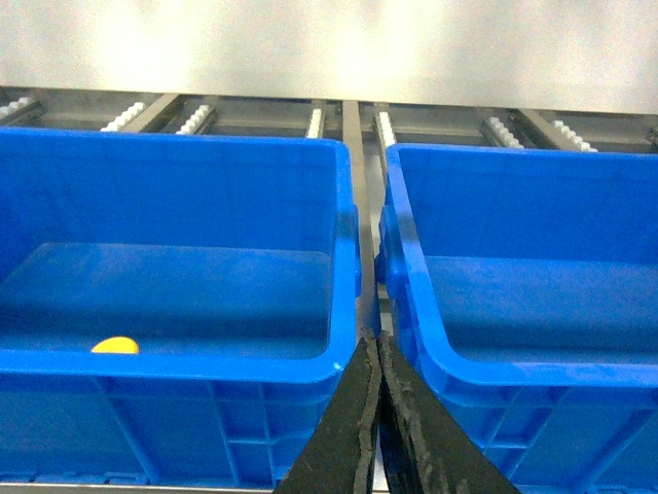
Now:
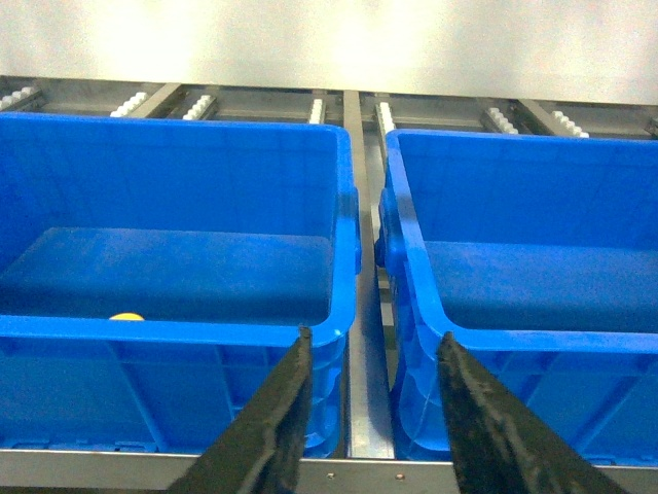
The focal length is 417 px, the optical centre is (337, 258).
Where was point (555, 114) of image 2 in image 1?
[556, 124]
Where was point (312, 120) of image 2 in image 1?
[310, 132]
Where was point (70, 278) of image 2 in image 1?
[63, 295]
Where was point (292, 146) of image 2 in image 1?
[290, 161]
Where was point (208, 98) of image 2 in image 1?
[206, 108]
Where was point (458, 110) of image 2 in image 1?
[458, 119]
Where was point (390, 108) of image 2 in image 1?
[389, 118]
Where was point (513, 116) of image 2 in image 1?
[513, 126]
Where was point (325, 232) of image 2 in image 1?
[324, 247]
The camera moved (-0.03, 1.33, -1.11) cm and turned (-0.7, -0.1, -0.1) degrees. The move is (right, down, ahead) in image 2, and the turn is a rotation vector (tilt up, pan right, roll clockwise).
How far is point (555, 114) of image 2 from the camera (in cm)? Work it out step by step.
Same point in image 1: (556, 124)
Lens distortion: small
With the camera's turn undone = (556, 124) rotated by (0.7, 0.1, 0.1) degrees = (558, 119)
Shift in y = 119 − 114 = 5 px, too small to triangulate
Depth ≈ 98.3 cm
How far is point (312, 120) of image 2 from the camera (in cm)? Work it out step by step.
Same point in image 1: (310, 132)
Lens distortion: small
With the camera's turn undone = (310, 132) rotated by (0.7, 0.1, 0.1) degrees = (311, 126)
Shift in y = 126 − 120 = 6 px, too small to triangulate
Depth ≈ 92.0 cm
